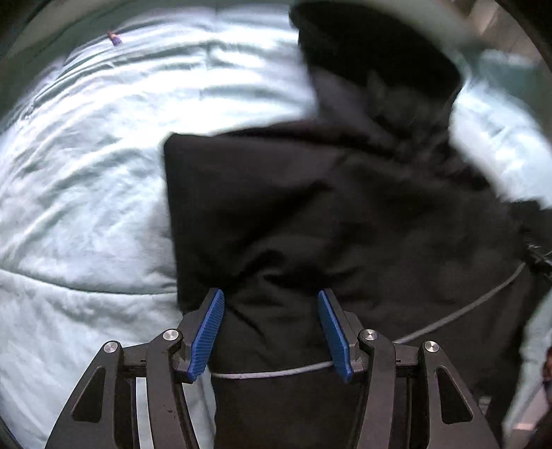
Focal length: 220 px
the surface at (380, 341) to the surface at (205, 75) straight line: 26.3 centimetres.
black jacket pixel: (312, 213)
